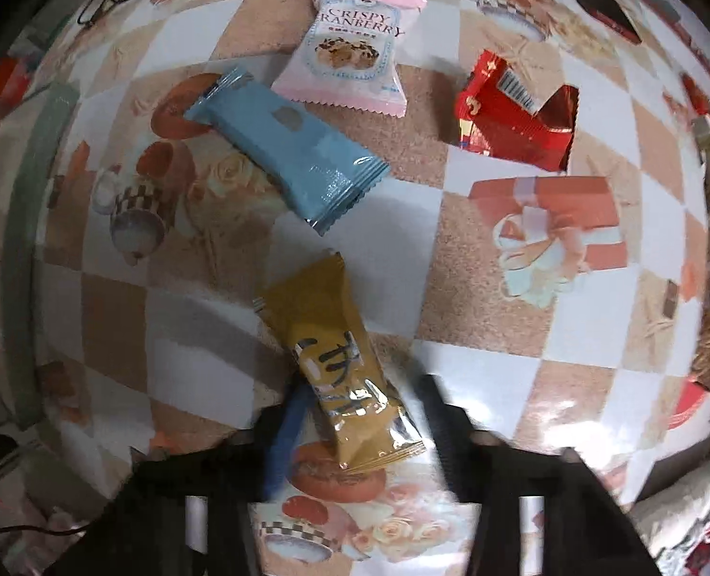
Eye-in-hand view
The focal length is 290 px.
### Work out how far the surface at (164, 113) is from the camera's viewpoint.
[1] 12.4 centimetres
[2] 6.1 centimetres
1

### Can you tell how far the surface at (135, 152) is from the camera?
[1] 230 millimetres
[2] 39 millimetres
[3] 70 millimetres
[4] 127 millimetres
4

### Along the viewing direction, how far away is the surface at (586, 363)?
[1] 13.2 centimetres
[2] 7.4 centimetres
1

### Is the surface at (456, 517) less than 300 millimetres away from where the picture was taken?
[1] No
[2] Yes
2

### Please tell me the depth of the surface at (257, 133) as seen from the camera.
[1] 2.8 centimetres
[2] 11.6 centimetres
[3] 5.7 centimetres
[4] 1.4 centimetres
2

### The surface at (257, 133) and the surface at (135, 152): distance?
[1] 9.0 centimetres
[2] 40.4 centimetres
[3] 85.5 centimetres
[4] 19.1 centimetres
1

